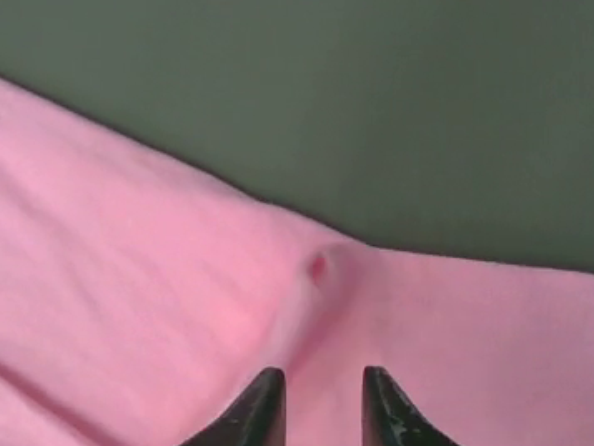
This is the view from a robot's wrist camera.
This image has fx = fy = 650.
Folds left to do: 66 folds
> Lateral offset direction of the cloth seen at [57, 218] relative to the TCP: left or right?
left
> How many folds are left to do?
There are 66 folds left to do.
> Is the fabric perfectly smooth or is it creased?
Creased, with a raised fold
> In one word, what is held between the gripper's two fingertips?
Nothing
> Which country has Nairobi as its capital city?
Kenya
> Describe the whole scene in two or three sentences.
A pink cloth lies across the lower part of the view, against a plain dark grey-green surface. The fabric has a raised fold near its upper edge and another crease at the lower left. Two dark gripper fingertips reach in from the bottom.
